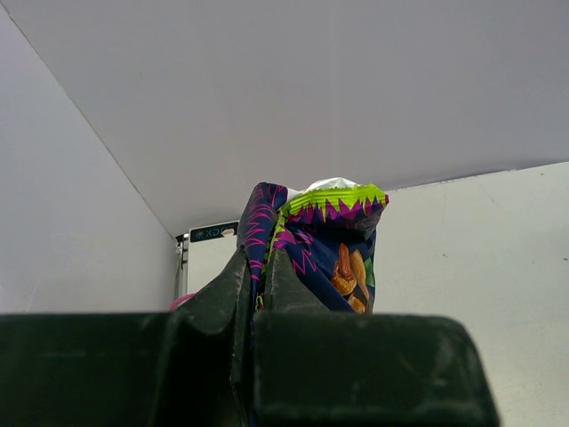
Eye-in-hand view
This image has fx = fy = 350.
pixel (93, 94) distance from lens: 0.50 meters
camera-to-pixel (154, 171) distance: 0.64 meters
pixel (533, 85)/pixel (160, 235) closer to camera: Pixel (533, 85)
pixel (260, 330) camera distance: 0.04 meters
